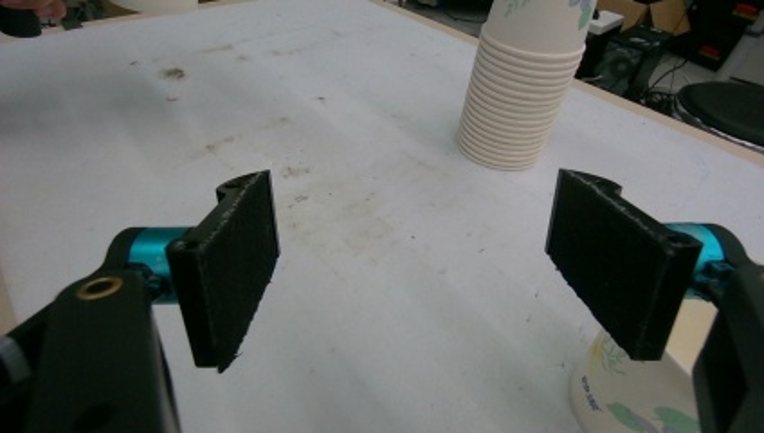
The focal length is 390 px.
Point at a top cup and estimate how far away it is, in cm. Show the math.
Position in the image: (537, 26)
Opposite edges: (485, 27), (588, 27)
Size in the image = 588 - 485 = 103 px
True size: about 6.4 cm
Distance = focal length * true size / size in the image = 390 * 6.4 / 103 = 24.2 cm
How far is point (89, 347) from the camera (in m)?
0.05
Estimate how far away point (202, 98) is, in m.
0.36
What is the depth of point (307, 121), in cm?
34.7
